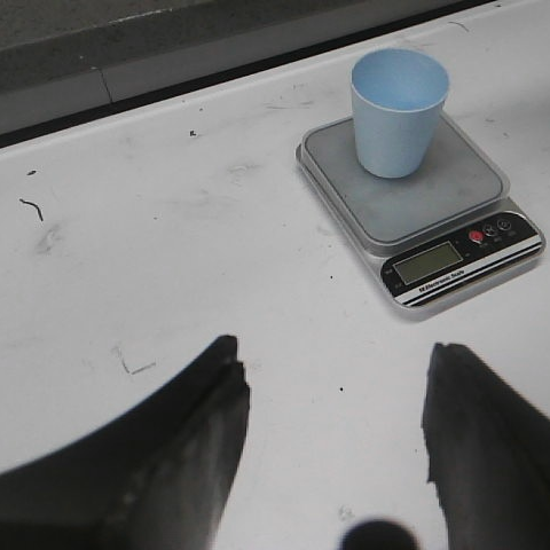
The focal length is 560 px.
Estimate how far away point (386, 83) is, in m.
0.46
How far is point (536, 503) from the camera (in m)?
0.07
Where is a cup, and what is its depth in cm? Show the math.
Pixel: (398, 85)
Edges: (389, 176), (403, 49)
Size in pixels = √((403 - 389)² + (176 - 49)²) = 128 px
Actual size ≈ 10.0 cm
Depth = focal length × actual size / size in pixels = 560 × 10.0 / 128 = 43.8 cm
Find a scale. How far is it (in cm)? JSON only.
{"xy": [441, 234], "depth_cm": 46.1}
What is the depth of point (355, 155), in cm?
49.1
